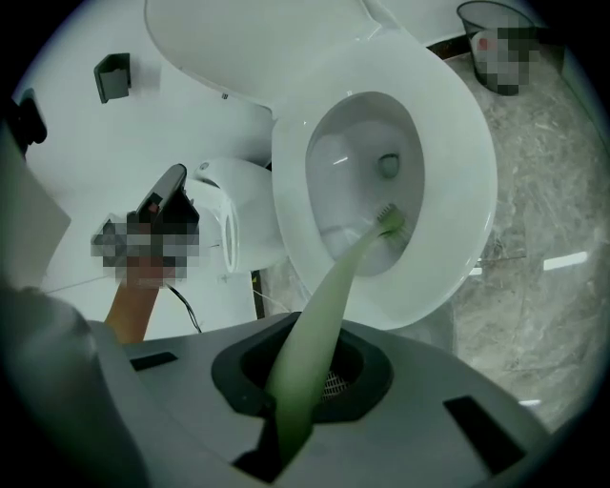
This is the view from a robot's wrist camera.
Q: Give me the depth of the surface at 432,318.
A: 23.2 cm
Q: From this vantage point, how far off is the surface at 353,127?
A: 30.6 cm
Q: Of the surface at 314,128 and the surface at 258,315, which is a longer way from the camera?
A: the surface at 258,315
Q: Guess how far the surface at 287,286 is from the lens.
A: 107.1 cm
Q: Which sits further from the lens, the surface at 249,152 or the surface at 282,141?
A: the surface at 249,152
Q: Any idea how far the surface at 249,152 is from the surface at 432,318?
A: 121.9 cm
